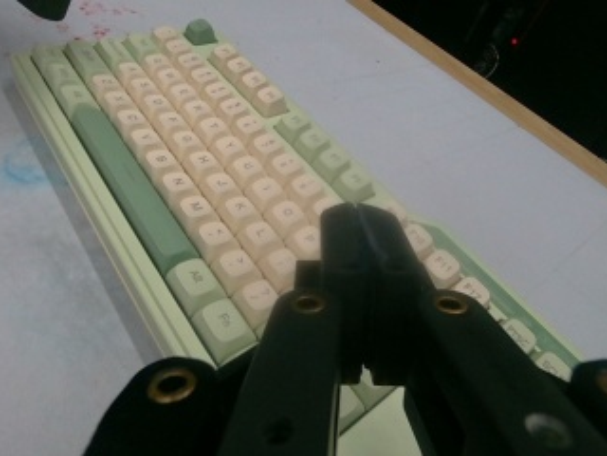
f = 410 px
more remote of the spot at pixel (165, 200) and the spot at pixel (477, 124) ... The spot at pixel (477, 124).
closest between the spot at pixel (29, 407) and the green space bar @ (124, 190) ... The spot at pixel (29, 407).
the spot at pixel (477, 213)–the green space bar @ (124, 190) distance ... 23.2 centimetres.
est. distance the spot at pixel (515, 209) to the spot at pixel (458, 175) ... 5.0 centimetres.
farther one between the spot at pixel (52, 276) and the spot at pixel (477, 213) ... The spot at pixel (477, 213).
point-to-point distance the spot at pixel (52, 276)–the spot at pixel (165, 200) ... 6.1 centimetres.
